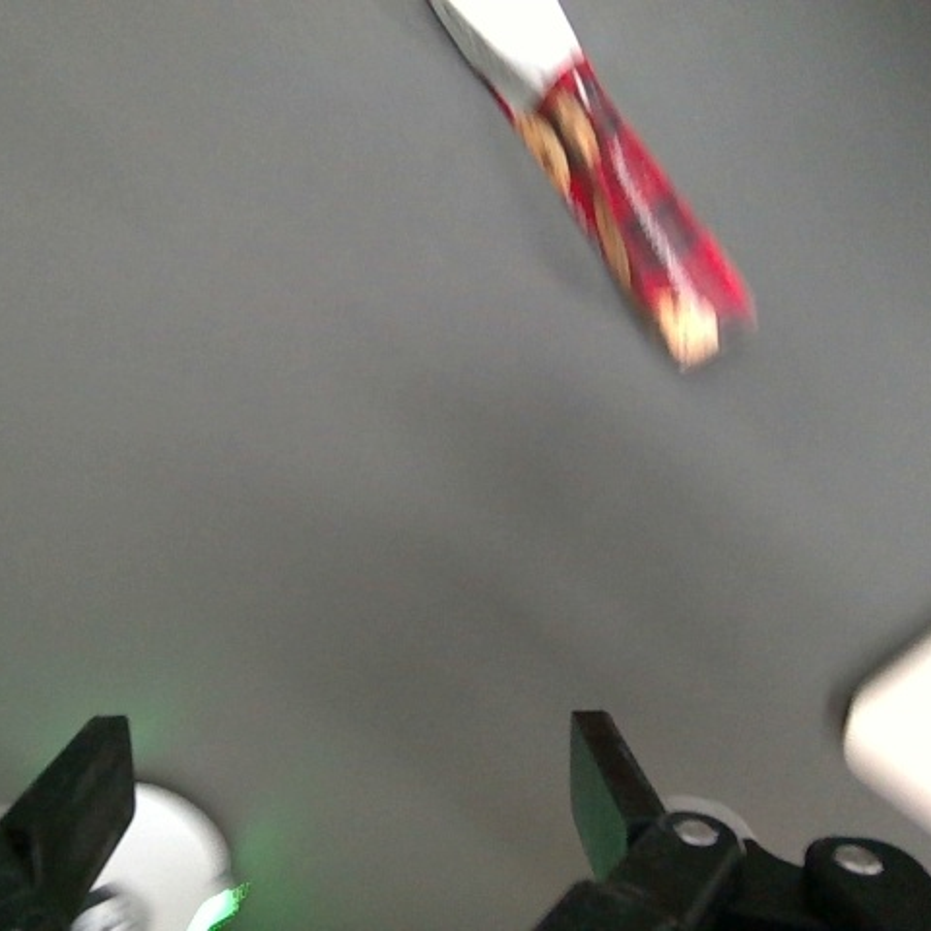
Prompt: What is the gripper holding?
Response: Nothing

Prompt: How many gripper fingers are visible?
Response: Two

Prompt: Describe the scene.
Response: A shiny, mostly red item with tan patches and a white end lies on a plain grey surface, looking a bit blurry. Black gripper parts show at the bottom, with a white round shape and a green glow at the lower left. Another white object is partly in view at the right edge.

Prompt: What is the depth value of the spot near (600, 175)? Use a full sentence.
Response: The z-distance from the camera to the spot near (600, 175) is 0.392m.

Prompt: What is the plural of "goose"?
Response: The plural of "goose" is "geese".

